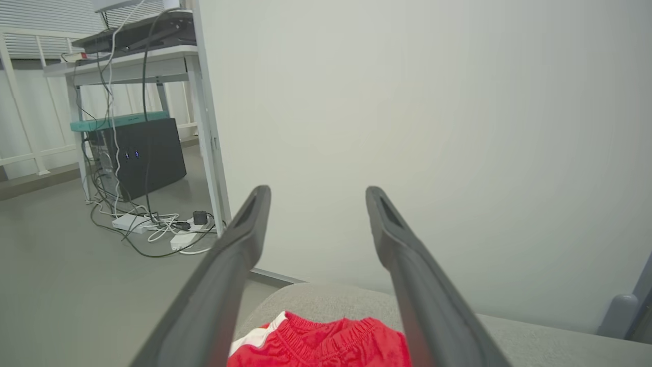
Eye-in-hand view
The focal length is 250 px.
The real-world distance between the point at (480, 164) and the point at (415, 112) is approximately 16.3 centimetres.
Of the pair the point at (524, 239) and the point at (542, 337), the one farther out is the point at (524, 239).
The actual distance between the point at (524, 239) and the point at (542, 337) is close to 27.0 centimetres.
Given the point at (192, 205) and the point at (480, 164), the farther one from the lens is the point at (192, 205).
From the lens, the point at (415, 112) is about 49.9 centimetres away.
The distance from the point at (95, 194) to the point at (192, 205) is 68.9 centimetres.
From where the picture was taken, the point at (95, 194) is about 152.2 centimetres away.
The camera sees the point at (200, 185) at a depth of 171.3 centimetres.
